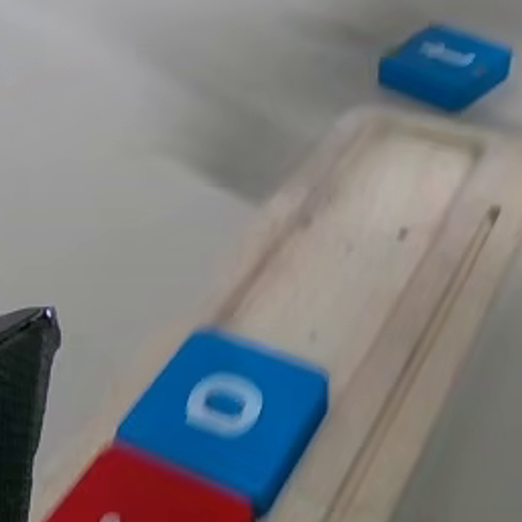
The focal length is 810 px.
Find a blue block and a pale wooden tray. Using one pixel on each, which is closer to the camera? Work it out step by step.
Blue block: at (232, 411), depth ≈ 14.8 cm
Pale wooden tray: at (368, 273), depth ≈ 18.5 cm
Depths: 14.8 < 18.5
Closer: blue block
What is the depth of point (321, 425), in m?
0.153
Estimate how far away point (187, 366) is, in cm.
15.6
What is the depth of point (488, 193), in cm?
20.4
